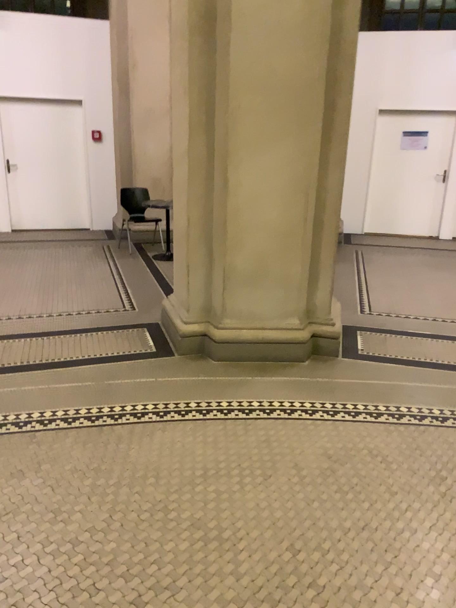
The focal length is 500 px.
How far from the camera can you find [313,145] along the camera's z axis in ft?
10.6

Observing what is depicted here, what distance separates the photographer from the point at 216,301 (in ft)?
11.7

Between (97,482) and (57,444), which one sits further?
(57,444)

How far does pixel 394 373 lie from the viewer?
3459 millimetres

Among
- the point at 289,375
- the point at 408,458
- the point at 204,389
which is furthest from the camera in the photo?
the point at 289,375

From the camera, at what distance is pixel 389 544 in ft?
6.44

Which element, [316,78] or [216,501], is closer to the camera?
[216,501]

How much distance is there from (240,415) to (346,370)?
0.98m

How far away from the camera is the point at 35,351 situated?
3576 mm

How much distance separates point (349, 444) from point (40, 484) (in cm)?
152

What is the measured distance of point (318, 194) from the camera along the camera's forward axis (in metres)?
3.36

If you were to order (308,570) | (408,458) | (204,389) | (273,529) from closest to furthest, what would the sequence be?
(308,570) → (273,529) → (408,458) → (204,389)

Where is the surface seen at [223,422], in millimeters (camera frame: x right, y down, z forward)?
(-21, 699, 2793)

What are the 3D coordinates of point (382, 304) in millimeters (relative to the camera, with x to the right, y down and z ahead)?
(1513, 65, 4883)

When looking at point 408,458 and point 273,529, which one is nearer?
point 273,529

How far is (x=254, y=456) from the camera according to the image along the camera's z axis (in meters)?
2.49

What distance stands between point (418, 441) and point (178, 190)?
7.71 ft

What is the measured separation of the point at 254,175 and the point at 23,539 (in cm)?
237

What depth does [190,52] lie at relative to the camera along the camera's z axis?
126 inches

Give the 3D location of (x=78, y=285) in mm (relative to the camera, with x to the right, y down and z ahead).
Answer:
(-1467, -122, 4949)

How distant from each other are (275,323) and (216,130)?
1.37m

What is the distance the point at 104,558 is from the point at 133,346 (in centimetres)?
197

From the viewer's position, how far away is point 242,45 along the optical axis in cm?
302
